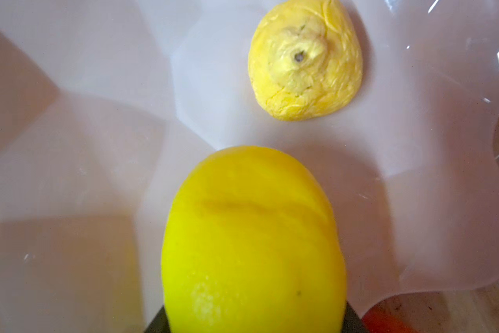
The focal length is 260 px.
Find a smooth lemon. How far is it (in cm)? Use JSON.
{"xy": [255, 272], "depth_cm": 7.2}
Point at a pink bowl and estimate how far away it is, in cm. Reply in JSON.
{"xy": [69, 153], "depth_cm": 12.9}
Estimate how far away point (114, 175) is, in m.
0.140
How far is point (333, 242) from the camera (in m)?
0.083
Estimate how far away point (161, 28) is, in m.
0.147
